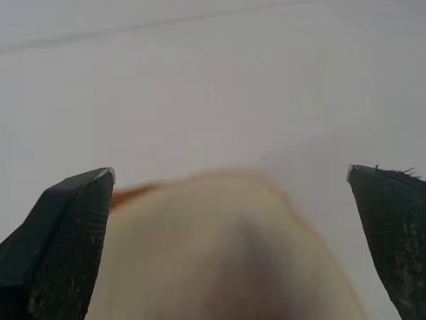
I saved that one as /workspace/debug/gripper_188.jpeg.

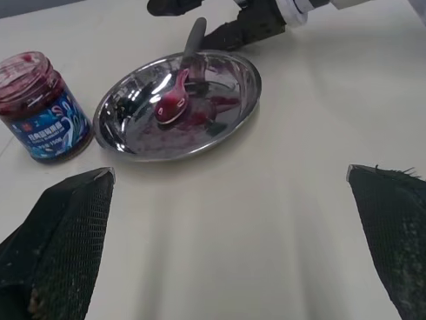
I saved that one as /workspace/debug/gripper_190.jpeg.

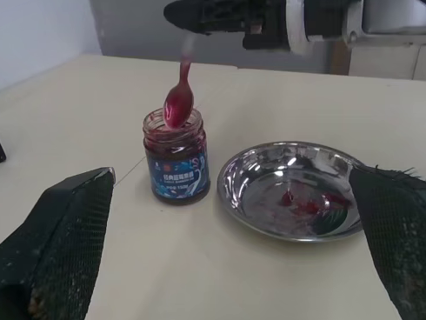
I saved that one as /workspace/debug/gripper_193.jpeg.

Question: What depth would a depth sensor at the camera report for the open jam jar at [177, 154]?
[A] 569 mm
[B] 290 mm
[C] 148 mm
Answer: B

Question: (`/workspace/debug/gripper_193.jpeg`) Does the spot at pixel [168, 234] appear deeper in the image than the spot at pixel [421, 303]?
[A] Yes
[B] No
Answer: A

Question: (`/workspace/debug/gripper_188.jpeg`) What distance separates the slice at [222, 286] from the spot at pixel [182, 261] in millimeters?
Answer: 19 mm

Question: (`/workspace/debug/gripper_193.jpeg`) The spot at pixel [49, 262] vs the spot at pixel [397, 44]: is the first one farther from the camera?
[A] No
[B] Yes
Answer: A

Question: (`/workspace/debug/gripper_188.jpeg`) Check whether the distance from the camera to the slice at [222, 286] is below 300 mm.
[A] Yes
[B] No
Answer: A

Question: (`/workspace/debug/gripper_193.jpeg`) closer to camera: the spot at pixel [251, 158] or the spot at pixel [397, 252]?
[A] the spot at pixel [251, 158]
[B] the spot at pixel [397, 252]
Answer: B

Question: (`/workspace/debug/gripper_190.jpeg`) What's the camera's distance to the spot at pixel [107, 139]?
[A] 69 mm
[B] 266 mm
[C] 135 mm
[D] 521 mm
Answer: B

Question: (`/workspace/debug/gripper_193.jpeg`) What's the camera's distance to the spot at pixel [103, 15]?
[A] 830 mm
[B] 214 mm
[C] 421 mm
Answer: A

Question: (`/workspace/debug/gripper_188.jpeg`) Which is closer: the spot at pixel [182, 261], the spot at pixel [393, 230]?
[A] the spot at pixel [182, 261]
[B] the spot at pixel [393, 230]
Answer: B

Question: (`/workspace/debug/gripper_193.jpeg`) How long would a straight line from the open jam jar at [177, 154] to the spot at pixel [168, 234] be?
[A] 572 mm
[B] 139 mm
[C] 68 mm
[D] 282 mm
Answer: C

